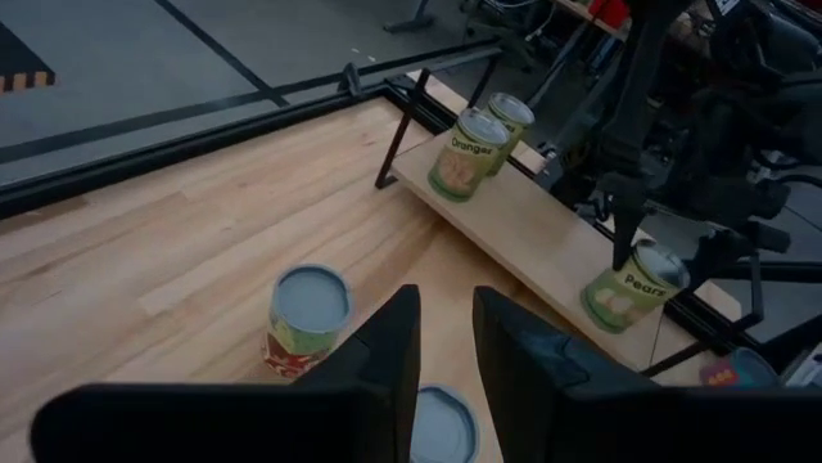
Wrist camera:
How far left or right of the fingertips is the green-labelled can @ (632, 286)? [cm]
Right: 23.0cm.

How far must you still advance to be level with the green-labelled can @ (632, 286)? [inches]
12.4in.

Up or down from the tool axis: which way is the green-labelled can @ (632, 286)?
Down.

